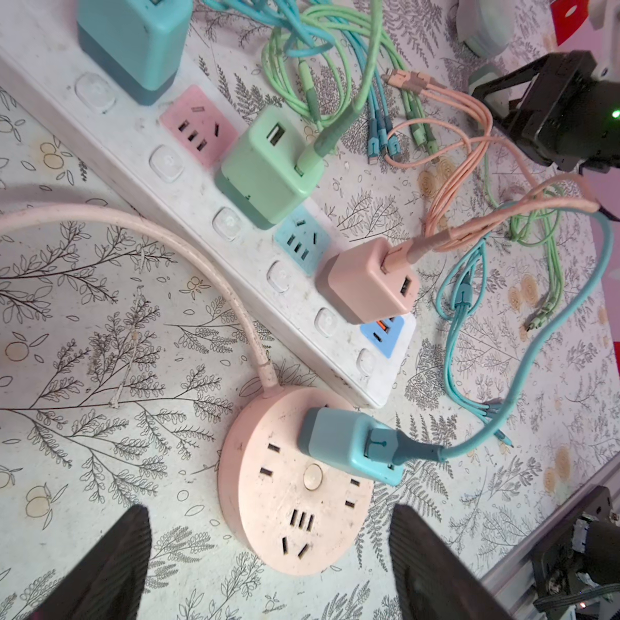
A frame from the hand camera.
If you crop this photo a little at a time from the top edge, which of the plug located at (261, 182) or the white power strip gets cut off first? the white power strip
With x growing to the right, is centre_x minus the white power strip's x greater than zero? yes
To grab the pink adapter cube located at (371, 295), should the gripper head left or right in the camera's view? right
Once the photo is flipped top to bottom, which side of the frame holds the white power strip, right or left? left
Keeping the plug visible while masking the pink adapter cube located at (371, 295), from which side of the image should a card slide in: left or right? right
